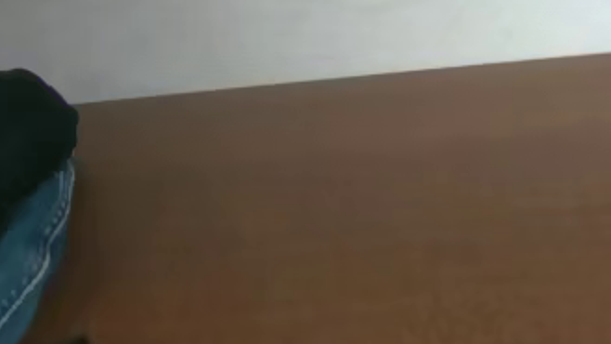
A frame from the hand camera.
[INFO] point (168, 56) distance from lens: 63.0 cm
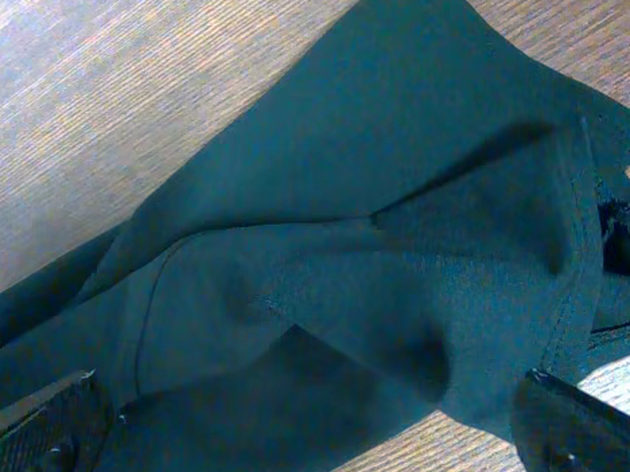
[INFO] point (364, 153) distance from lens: 17.9 cm
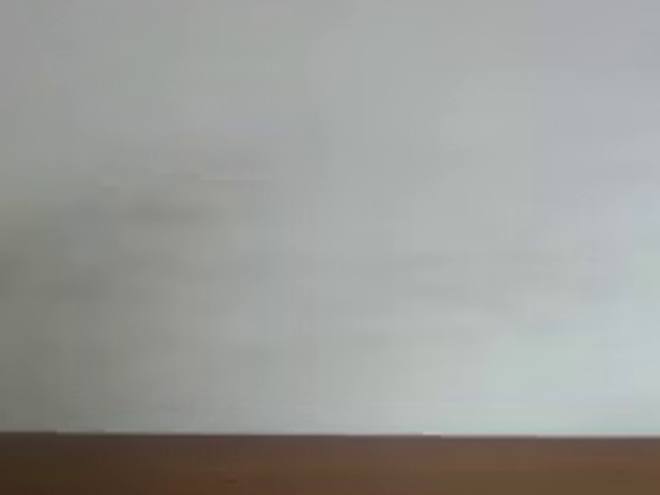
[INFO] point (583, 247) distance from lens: 54.0 cm
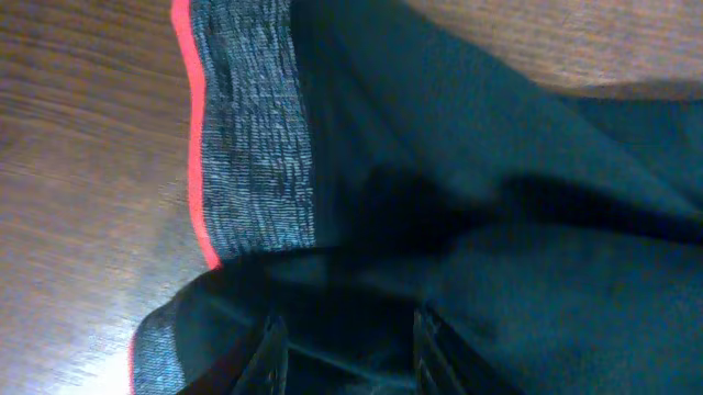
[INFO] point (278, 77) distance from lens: 10.7 cm
